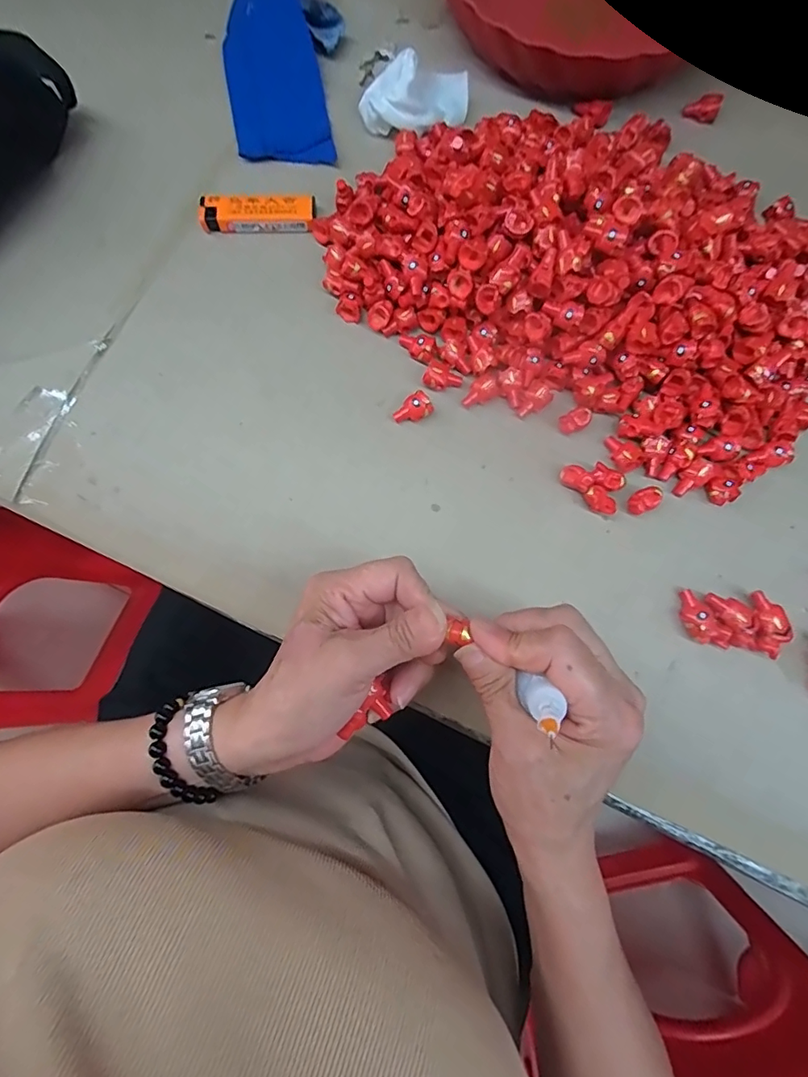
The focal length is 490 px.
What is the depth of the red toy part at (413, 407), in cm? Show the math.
Edges: (393, 419), (430, 399)
Real size ≈ 2.8 cm
Size in pixels = √((430 − 393)² + (419 − 399)²) = 42 px
Distance = focal length × real size / size in pixels = 490 × 2.8 / 42 = 32.7 cm
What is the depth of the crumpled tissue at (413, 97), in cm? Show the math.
Edges: (359, 101), (469, 101)
Real size ≈ 8.1 cm
Size in pixels = 469 − 359 = 110 px
Distance = focal length × real size / size in pixels = 490 × 8.1 / 110 = 36.1 cm
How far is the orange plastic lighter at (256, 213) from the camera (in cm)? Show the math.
Edges: (198, 213), (315, 213)
Real size ≈ 8.3 cm
Size in pixels = 315 − 198 = 117 px
Distance = focal length × real size / size in pixels = 490 × 8.3 / 117 = 34.8 cm
